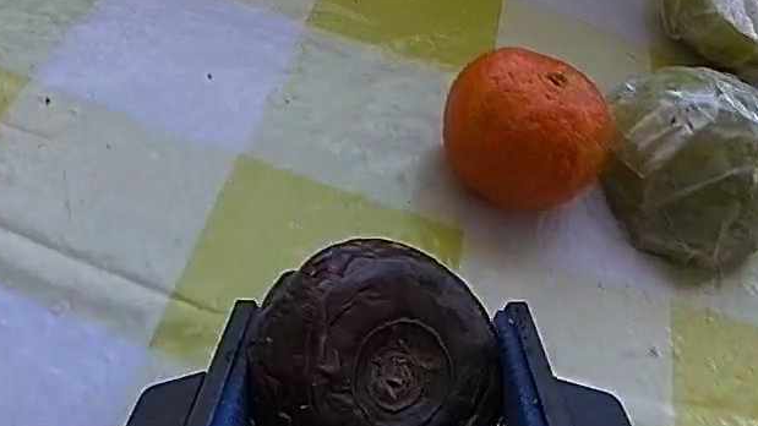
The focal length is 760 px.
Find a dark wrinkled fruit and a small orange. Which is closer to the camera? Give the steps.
Dark wrinkled fruit: pixel (370, 364), depth: about 10.0 cm
Small orange: pixel (527, 131), depth: about 17.1 cm
Depths: 10.0 < 17.1
Answer: dark wrinkled fruit
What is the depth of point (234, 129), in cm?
18.4
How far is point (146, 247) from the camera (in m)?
0.154
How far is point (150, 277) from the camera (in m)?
0.149
